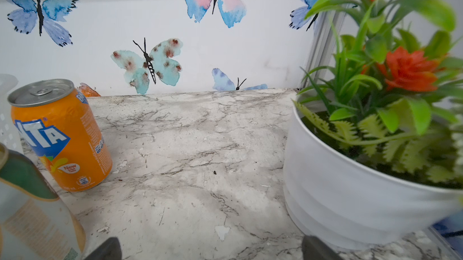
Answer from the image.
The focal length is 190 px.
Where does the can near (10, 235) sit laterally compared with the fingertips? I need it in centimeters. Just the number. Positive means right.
-12.4
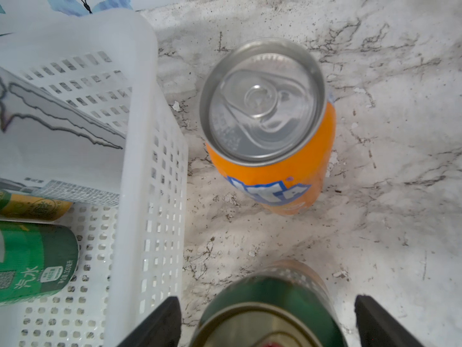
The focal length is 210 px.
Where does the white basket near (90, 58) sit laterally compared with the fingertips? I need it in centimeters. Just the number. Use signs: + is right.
-12.5
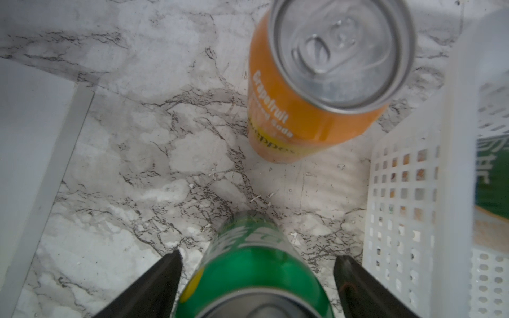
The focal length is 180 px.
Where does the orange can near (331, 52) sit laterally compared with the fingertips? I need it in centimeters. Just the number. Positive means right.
2.6
